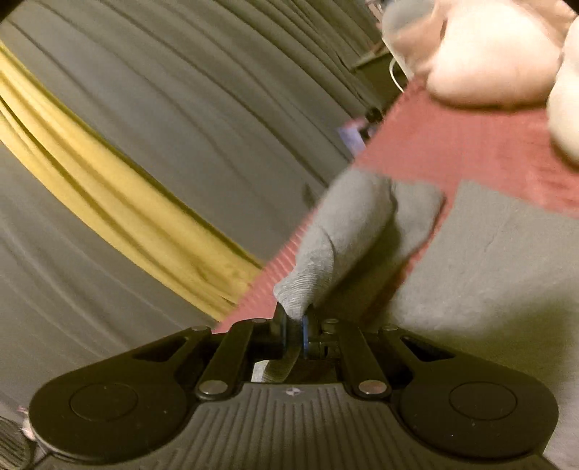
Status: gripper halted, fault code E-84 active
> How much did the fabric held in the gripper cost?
Can't tell from the photo.
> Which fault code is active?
E-84
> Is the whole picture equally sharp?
No, parts of the background and edges look blurry.
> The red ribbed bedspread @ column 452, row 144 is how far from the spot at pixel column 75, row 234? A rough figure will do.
That's roughly 1.22 meters.
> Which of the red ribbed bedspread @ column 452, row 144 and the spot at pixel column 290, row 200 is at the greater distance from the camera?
It would be the spot at pixel column 290, row 200.
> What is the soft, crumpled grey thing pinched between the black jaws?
It is a piece of grey cloth.
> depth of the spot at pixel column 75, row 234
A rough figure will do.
Around 0.83 meters.
